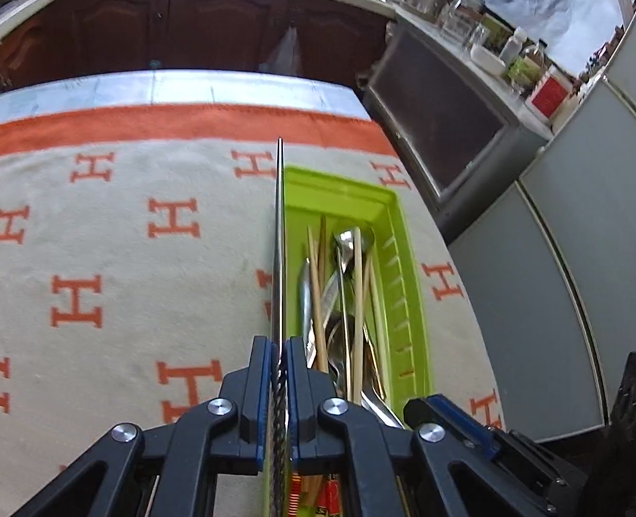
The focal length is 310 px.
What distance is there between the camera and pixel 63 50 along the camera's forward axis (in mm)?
559

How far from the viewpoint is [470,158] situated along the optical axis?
0.68 m

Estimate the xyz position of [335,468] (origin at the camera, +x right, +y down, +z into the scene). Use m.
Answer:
(0.006, 0.054, 0.068)

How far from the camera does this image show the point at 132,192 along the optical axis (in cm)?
25.2

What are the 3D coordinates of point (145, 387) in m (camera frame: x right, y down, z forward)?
(-0.117, 0.090, 0.180)

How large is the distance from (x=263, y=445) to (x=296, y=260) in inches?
8.13

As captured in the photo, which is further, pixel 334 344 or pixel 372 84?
pixel 372 84

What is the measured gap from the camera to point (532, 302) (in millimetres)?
548

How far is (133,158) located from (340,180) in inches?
8.35

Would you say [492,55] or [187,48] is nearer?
[492,55]

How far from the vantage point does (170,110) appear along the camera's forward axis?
32.4 centimetres

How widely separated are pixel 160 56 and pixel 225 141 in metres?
0.76

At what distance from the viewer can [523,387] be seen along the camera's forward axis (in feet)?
1.78

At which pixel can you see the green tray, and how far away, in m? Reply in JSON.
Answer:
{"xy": [407, 266], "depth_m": 0.259}

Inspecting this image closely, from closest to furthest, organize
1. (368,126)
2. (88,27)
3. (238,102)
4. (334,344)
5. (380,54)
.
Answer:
(334,344), (238,102), (368,126), (88,27), (380,54)

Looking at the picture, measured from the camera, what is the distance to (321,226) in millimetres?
298

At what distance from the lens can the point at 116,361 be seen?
0.18 metres

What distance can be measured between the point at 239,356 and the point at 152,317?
0.234 ft
